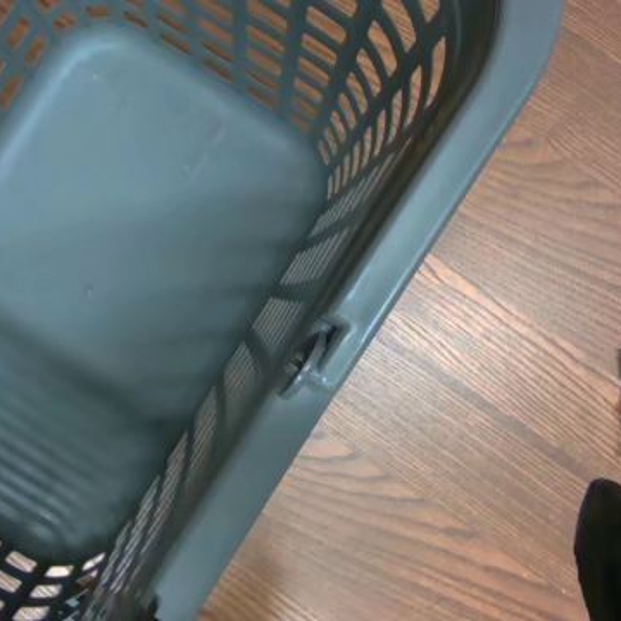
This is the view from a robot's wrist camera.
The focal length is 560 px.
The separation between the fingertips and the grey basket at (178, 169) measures 35.9 cm.
